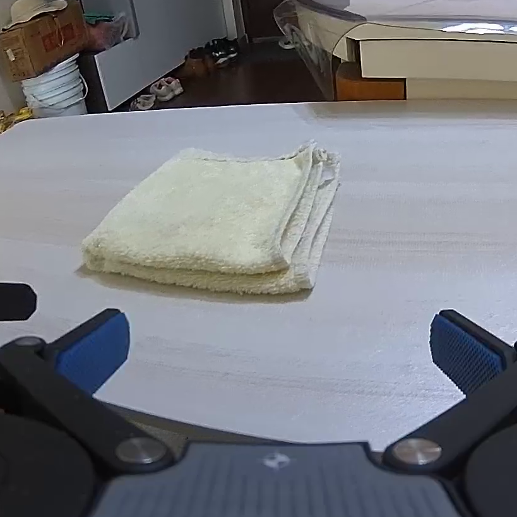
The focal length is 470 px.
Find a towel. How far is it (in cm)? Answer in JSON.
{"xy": [211, 220], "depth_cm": 28.9}
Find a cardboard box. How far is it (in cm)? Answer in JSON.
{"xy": [40, 44], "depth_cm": 183.2}
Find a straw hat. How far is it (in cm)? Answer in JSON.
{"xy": [32, 4], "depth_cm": 184.1}
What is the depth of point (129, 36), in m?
2.368
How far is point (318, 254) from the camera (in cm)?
27.8
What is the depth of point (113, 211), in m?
0.315
